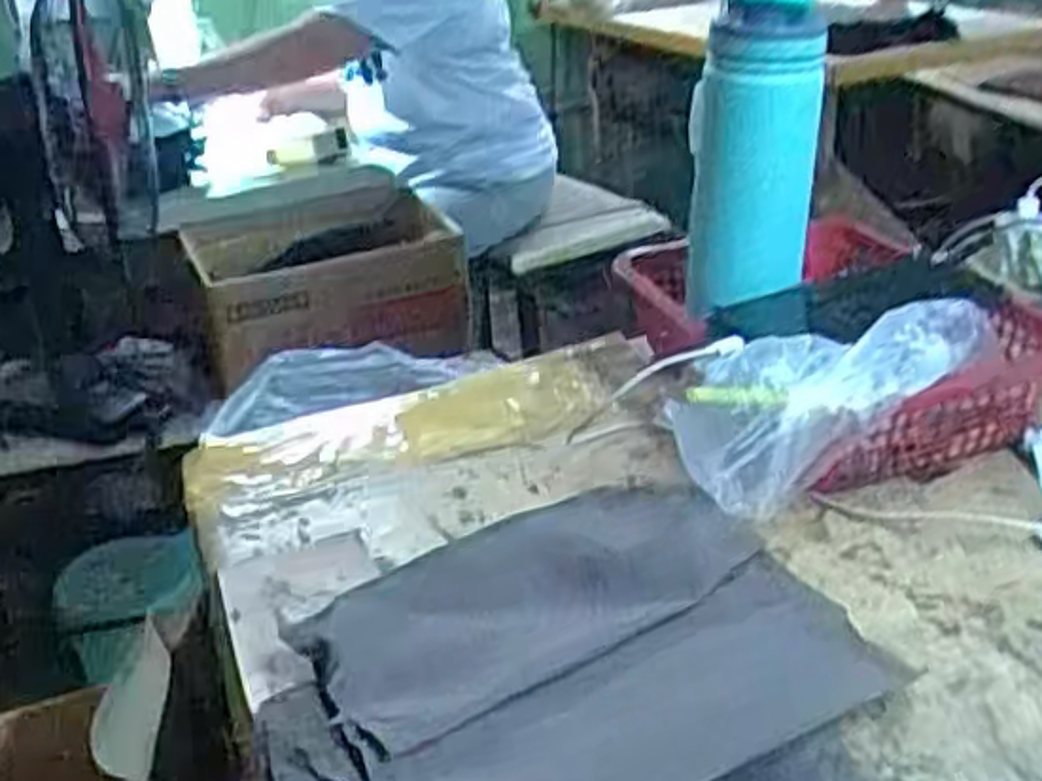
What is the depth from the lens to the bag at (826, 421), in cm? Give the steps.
Edge pixels: (701, 489), (962, 298)
True span across the view ≈ 17.1 cm
Apparent span = sqrt((962 - 701)^2 + (489 - 298)^2) = 323 px
Focal length ≈ 1160 px
Depth = focal length * true span / apparent span = 1160 * 17.1 / 323 = 61.4 cm
